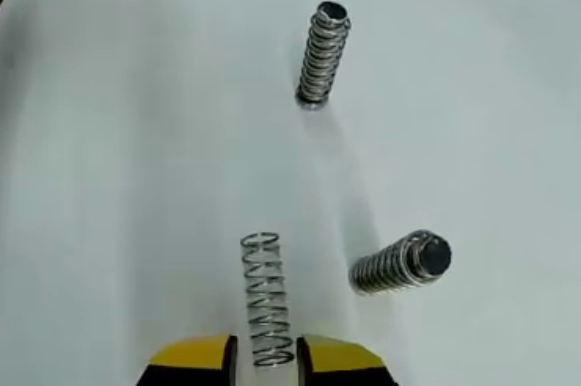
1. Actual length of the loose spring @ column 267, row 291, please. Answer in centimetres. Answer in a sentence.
End to end, the loose spring @ column 267, row 291 spans about 5.4 centimetres.
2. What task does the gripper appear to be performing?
It appears to be picking up a coiled metal spring.
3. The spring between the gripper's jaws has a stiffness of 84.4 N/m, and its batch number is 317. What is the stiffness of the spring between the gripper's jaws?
84.4 N/m
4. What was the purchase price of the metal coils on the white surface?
The photo cannot show this.
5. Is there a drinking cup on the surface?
No, there is no drinking cup in view.
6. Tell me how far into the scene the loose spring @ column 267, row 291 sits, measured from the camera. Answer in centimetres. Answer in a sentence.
The estimated depth of the loose spring @ column 267, row 291 from the camera is 12.6 centimetres.
